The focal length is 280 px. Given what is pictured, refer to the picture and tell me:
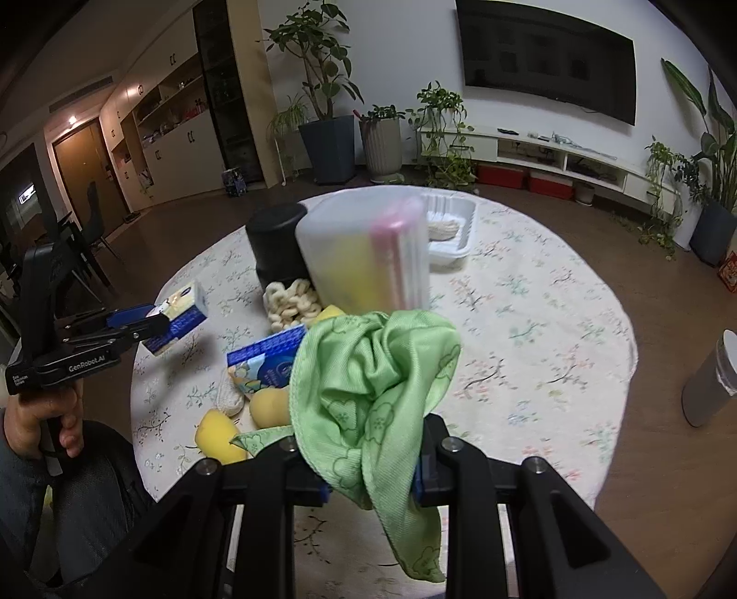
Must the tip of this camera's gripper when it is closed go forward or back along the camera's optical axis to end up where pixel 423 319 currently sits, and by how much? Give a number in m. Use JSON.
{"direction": "back", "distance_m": 0.031}

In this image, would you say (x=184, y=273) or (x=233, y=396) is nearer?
(x=233, y=396)

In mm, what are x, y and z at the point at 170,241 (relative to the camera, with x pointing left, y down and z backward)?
(1685, -667, -1900)

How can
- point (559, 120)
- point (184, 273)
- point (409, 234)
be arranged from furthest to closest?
point (559, 120), point (184, 273), point (409, 234)

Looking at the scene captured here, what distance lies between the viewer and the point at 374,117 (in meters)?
1.55

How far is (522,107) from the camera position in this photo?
1354mm

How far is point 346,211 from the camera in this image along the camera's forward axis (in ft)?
0.71

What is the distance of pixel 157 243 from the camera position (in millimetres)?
1969

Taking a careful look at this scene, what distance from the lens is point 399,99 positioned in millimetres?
1593

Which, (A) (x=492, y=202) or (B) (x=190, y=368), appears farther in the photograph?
(A) (x=492, y=202)

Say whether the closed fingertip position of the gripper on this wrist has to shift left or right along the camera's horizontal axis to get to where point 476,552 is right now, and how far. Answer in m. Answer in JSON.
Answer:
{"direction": "right", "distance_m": 0.020}

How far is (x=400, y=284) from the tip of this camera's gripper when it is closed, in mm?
114

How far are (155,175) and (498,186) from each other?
405.9cm

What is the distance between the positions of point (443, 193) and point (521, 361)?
41.7 centimetres

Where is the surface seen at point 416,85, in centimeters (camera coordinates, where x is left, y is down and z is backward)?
(-33.5, -168.1, -148.7)

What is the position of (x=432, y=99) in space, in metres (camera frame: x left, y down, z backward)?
(-0.409, -1.435, -1.396)

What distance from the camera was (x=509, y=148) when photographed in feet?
5.09

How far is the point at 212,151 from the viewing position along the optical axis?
2169 millimetres

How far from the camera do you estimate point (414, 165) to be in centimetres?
194.1

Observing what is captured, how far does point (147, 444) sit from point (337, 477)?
27.5cm

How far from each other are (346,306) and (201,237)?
6.766 feet

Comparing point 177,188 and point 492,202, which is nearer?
point 492,202

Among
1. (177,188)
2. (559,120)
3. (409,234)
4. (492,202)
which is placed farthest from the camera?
(177,188)

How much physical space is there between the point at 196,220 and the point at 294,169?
102.6 cm

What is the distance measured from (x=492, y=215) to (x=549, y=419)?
372mm

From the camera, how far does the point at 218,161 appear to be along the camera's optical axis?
224.4 cm

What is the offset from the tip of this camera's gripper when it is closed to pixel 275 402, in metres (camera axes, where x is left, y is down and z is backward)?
(0.071, 0.024, -0.067)
